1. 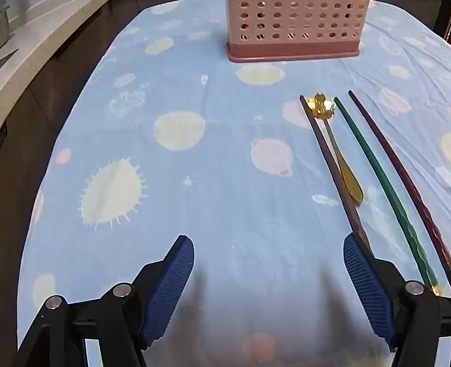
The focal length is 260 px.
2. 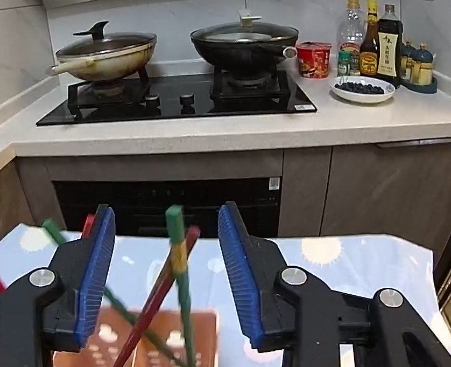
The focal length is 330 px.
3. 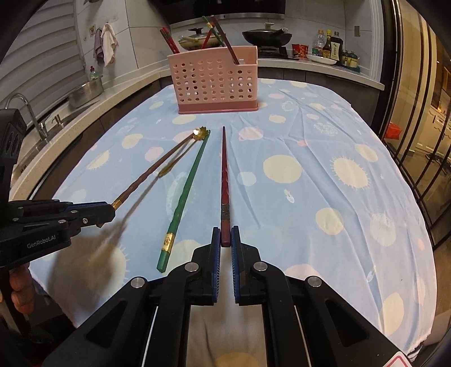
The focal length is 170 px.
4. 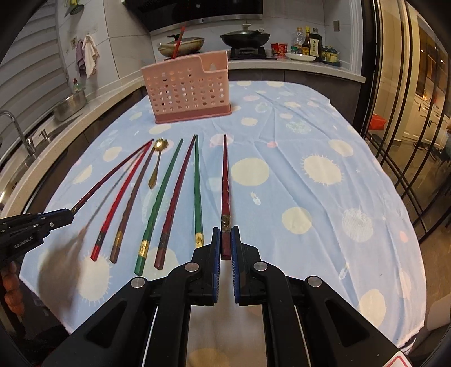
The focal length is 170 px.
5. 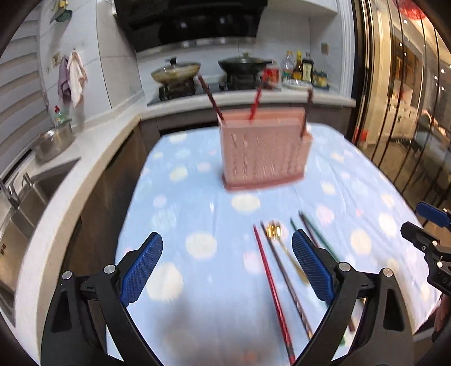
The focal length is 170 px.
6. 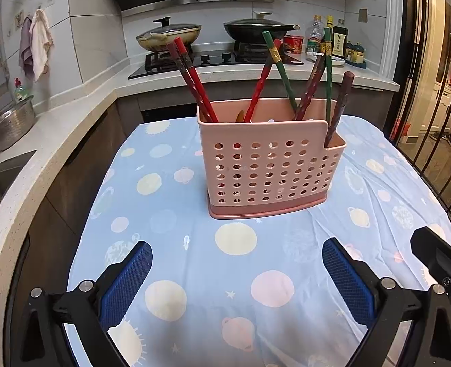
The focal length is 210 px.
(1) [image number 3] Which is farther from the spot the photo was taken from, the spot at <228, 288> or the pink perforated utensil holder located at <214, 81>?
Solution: The pink perforated utensil holder located at <214, 81>.
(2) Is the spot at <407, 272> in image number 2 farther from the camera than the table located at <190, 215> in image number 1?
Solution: Yes.
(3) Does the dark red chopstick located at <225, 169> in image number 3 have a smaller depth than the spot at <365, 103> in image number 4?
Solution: Yes.
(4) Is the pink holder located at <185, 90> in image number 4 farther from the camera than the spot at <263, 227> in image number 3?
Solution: Yes.
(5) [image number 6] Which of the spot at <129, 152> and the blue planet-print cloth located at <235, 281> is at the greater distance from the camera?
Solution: The spot at <129, 152>.
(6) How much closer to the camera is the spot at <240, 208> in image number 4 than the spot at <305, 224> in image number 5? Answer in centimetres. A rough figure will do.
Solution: 9cm.
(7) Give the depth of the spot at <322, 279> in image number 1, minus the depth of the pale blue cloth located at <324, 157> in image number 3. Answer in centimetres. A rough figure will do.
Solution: -8cm.
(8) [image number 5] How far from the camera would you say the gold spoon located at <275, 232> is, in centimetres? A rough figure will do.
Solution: About 27cm.
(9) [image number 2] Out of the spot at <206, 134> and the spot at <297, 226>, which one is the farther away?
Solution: The spot at <297, 226>.
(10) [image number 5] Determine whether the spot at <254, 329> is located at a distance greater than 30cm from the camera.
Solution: No.
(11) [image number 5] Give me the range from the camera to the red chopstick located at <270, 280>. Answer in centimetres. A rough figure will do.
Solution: About 21cm.
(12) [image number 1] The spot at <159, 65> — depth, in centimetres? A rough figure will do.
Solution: About 31cm.
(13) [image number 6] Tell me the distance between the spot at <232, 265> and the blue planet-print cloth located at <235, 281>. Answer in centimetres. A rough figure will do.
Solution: About 2cm.
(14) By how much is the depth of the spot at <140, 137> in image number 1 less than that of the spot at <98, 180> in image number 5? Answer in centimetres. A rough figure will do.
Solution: 17cm.
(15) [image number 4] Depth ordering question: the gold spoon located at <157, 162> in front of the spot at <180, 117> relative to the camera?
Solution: Yes.
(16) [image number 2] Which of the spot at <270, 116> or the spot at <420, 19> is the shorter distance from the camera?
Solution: The spot at <270, 116>.
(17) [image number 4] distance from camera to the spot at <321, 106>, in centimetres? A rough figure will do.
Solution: About 39cm.
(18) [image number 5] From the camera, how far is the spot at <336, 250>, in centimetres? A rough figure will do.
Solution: About 23cm.
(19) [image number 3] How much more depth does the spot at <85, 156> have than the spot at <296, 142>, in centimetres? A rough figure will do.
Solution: About 5cm.
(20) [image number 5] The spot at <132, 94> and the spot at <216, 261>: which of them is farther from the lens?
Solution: The spot at <132, 94>.
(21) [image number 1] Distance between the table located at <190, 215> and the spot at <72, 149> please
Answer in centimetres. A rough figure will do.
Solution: About 16cm.
